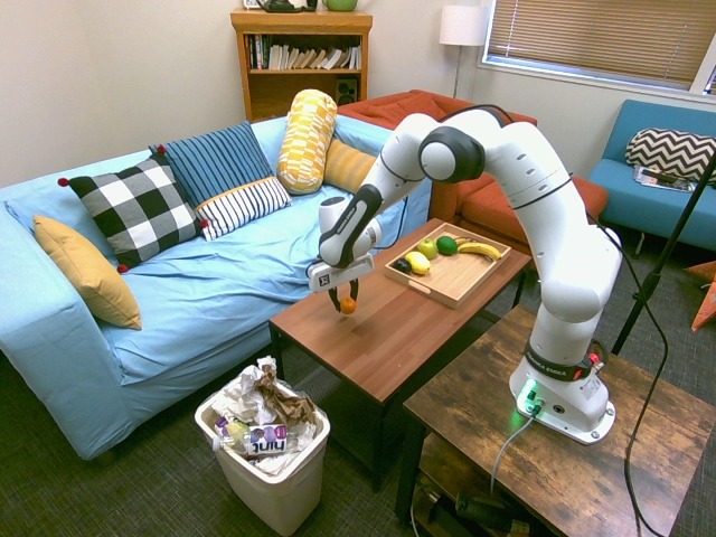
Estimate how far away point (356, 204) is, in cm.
98.1
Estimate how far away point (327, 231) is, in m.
1.163
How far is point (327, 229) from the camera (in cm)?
116.1
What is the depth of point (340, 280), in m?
1.263
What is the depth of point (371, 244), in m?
1.120
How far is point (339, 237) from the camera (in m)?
1.039
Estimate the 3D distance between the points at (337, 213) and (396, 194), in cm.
22.6
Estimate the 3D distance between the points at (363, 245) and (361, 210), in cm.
12.8
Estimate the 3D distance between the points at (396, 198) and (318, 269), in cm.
34.8
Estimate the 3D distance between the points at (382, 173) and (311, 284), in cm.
41.6
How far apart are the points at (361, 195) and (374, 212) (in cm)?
4.5
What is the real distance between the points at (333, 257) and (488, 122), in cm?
45.7
